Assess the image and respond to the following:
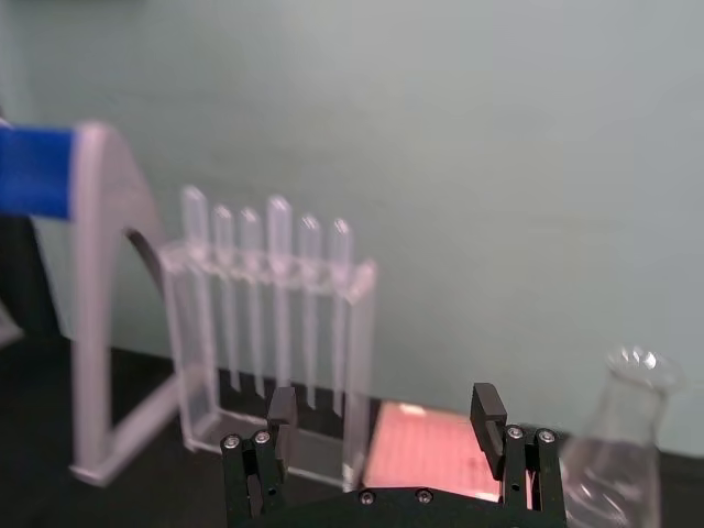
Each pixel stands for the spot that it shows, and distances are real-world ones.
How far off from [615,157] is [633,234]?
0.120 meters

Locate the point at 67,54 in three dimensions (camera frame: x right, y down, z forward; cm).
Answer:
(-47.9, -35.6, 72.6)

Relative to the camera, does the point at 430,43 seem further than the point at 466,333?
No

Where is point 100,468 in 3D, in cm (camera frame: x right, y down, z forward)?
(-20.2, 16.4, 34.6)

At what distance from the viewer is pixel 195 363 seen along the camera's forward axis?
36.4 cm

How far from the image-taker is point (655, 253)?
0.636 m

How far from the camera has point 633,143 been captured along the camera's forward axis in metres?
0.586

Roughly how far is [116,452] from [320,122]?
0.512 metres

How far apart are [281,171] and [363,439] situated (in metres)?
0.474

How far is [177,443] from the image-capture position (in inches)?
15.42

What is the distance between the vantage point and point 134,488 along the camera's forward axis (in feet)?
1.141

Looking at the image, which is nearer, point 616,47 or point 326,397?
point 326,397

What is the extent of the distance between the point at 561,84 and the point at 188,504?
64.3 centimetres

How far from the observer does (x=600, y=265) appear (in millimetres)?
662

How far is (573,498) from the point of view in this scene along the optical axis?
0.950 feet

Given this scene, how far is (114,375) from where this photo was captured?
484mm

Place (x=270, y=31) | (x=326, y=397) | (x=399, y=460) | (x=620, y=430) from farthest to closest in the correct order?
(x=270, y=31), (x=326, y=397), (x=399, y=460), (x=620, y=430)

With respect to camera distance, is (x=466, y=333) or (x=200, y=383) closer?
(x=200, y=383)

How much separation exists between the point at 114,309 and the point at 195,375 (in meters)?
0.657

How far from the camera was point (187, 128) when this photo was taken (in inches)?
28.41

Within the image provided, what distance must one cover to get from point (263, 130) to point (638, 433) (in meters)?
0.623

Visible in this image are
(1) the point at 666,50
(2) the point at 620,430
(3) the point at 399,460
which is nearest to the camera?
(2) the point at 620,430

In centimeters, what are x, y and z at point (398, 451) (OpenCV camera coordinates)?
(3.6, 14.1, 32.6)
